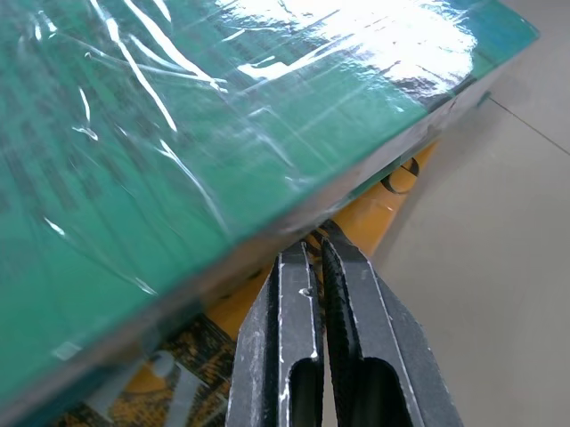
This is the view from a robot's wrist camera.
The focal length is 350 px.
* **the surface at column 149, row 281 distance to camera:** 71 millimetres.
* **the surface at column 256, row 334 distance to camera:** 66 millimetres.
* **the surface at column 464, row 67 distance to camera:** 102 millimetres.
